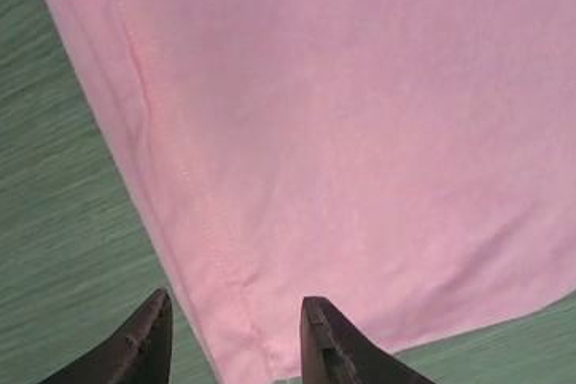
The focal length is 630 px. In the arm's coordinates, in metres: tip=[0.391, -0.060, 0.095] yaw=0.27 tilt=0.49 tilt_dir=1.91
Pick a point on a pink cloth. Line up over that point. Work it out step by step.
Pink cloth: at (435, 86)
Where the gripper would land: (250, 192)
Gap right in the picture ~ 0.061 m
Gap up in the picture ~ 0.038 m
Picture right, in the arm's axes = (cos(yaw), sin(yaw)) = (cos(0.27), sin(0.27)) = (0.964, 0.267)
Picture up, in the arm's axes = (-sin(yaw), cos(yaw)) = (-0.267, 0.964)
Move = gap right * picture right + gap up * picture up = 0.061 * (0.964, 0.267) + 0.038 * (-0.267, 0.964) = (0.049, 0.053) m
Goal = tip + move = (0.391, -0.060) + (0.049, 0.053) = (0.440, -0.007) m
Distance to move = sqrt(0.049**2 + 0.053**2) = 0.072 m
Lined up to begin with (within 0.02 m)? 0.072 >= 0.02, so no
